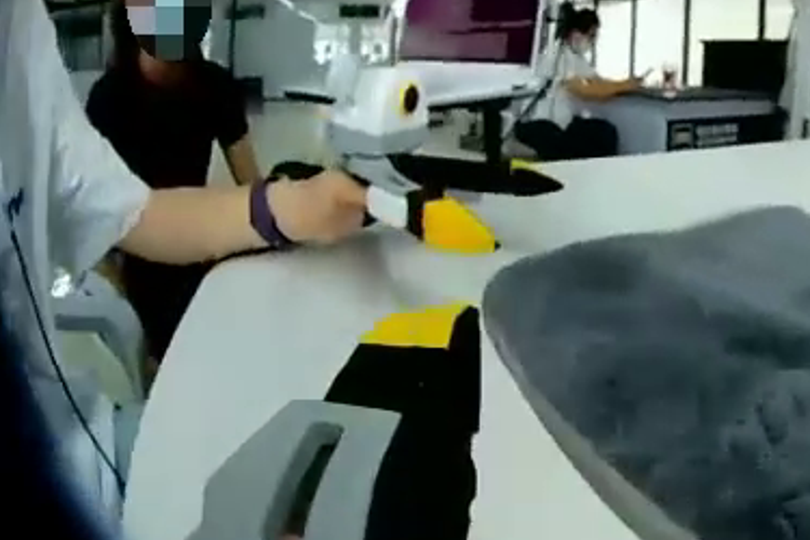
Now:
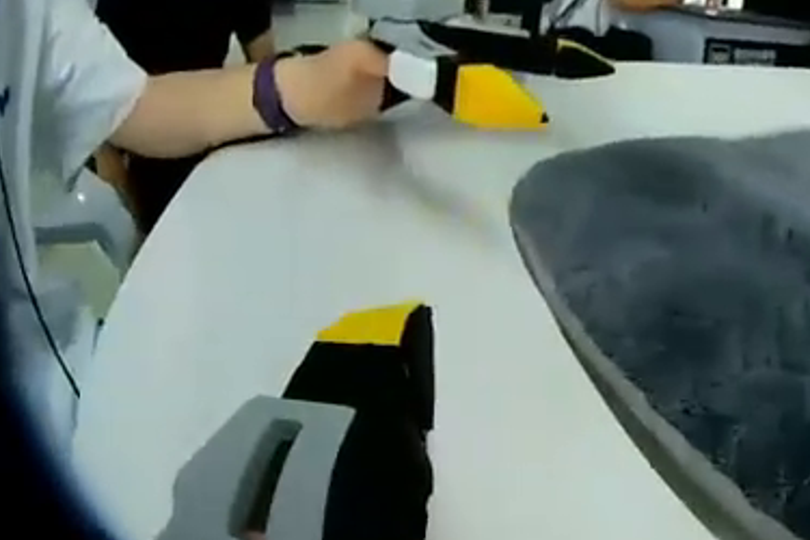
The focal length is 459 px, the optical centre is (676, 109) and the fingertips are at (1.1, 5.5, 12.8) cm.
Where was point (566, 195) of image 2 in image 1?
[525, 295]
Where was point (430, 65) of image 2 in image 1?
[401, 201]
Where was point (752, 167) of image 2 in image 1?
[686, 256]
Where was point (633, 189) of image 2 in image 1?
[582, 284]
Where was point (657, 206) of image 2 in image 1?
[601, 300]
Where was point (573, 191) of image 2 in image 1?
[531, 291]
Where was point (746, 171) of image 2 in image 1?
[680, 261]
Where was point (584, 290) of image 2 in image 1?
[543, 370]
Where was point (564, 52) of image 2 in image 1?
[517, 174]
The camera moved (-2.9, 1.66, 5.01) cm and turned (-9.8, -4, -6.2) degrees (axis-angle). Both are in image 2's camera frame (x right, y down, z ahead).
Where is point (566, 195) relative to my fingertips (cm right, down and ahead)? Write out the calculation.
Same point in image 1: (525, 295)
Lens distortion: too large to triangulate
Estimated depth ≈ 24.4 cm
Right of the camera ≈ -6.1 cm
Down from the camera ≈ 4.7 cm
From the fingertips = (right, down, depth) − fingertips = (-6.1, 4.7, 24.4) − (1.1, 5.5, 12.8) = (-7.2, -0.8, 11.6) cm
Would closing now pinch that exact spot? no
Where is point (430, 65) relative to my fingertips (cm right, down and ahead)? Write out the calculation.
Same point in image 1: (401, 201)
Lens distortion: too large to triangulate
Estimated depth ≈ 23.6 cm
Right of the camera ≈ -14.2 cm
Down from the camera ≈ -2.5 cm
From the fingertips = (right, down, depth) − fingertips = (-14.2, -2.5, 23.6) − (1.1, 5.5, 12.8) = (-15.3, -8.0, 10.8) cm
Would closing now pinch that exact spot? no
